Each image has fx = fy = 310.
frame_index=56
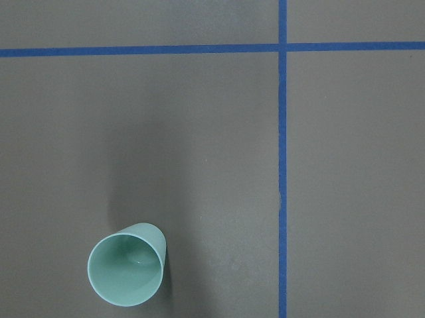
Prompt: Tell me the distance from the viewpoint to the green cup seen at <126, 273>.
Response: It's roughly 36.4 cm from the lens.

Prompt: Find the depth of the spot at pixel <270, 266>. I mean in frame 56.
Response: The depth is 39.4 cm.

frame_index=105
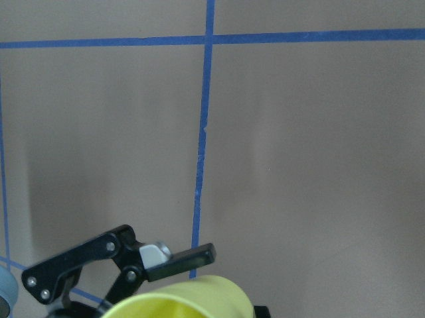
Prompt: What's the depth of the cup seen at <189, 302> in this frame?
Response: Close to 15.3 cm.

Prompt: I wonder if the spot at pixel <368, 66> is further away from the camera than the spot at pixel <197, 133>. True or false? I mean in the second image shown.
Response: false

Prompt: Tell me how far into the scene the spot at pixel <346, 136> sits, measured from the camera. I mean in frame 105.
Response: About 30.9 cm from the camera.

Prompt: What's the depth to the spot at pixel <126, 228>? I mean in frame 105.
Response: The camera is 23.4 cm from the spot at pixel <126, 228>.

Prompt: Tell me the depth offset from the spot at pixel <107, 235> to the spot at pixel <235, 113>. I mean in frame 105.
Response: It's 13.8 cm deeper.

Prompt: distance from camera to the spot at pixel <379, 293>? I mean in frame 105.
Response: Looks like 31.7 cm.

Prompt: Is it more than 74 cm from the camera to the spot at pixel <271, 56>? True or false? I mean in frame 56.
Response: false

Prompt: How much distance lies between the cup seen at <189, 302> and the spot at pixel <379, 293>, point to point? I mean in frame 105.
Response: 25.7 cm

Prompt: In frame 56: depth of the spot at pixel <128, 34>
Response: Its depth is about 38.5 cm.

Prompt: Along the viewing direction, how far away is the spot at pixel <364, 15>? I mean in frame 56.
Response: Approximately 37.9 cm.

